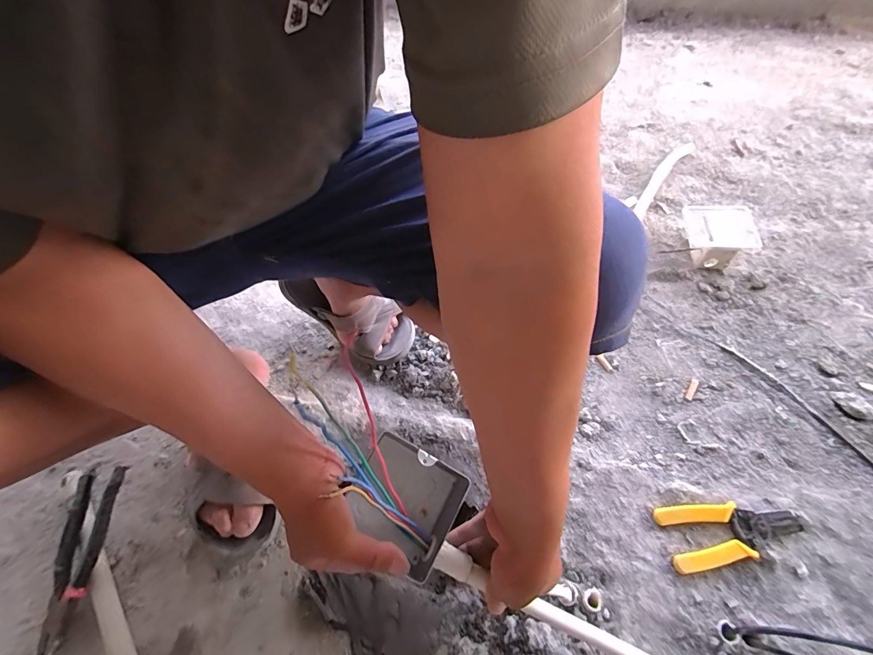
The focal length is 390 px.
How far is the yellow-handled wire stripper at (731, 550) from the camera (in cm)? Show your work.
Edge pixels: (659, 526), (788, 510)
Physical span ≈ 14.8 cm
Apparent span = √((788 - 659)² + (526 - 510)²) = 130 px
Distance from the camera = focal length · physical span / apparent span = 390 · 14.8 / 130 = 44.4 cm
